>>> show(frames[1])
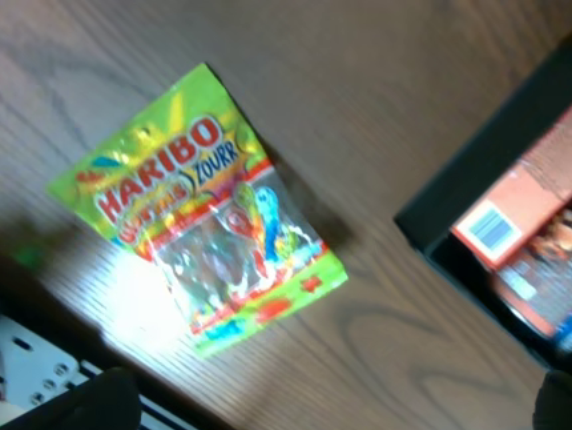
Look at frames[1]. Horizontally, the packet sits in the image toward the left.
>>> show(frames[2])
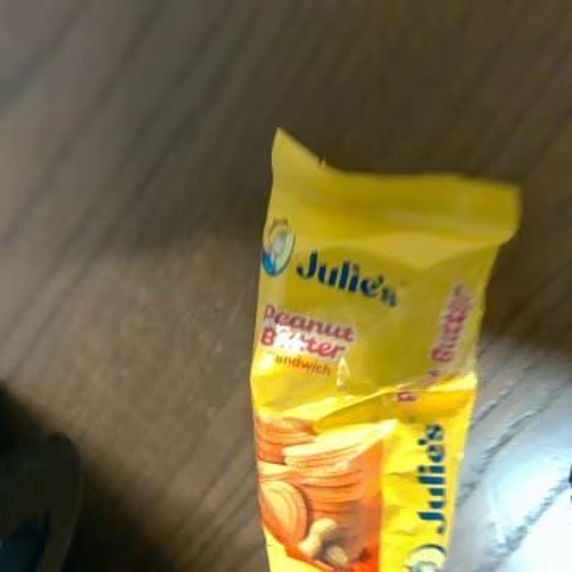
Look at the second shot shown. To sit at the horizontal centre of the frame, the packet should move left.
